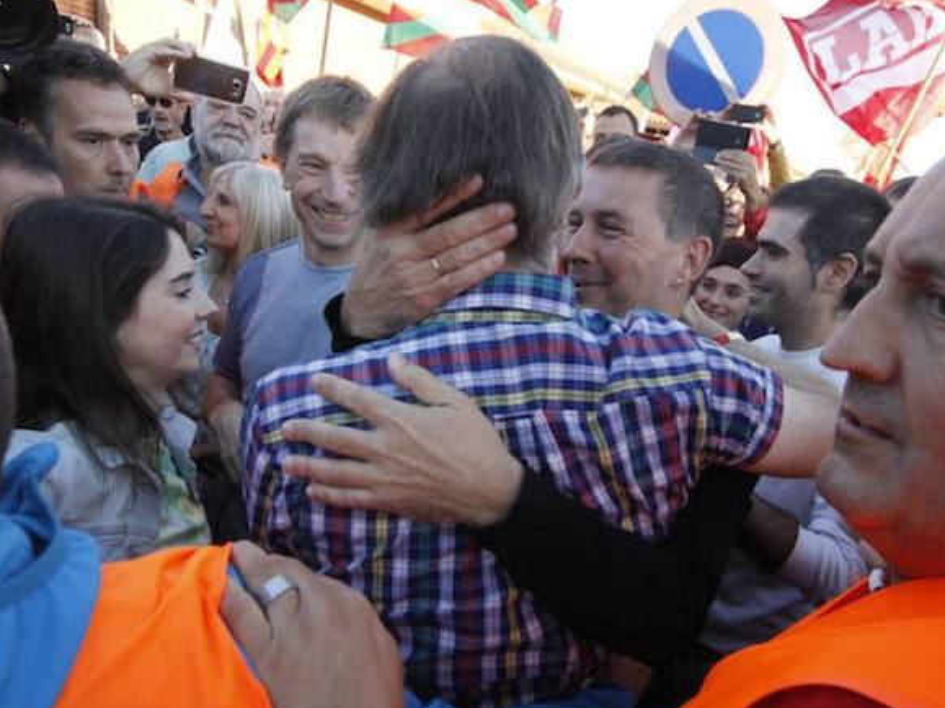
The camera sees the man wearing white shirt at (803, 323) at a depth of 1.90 meters.
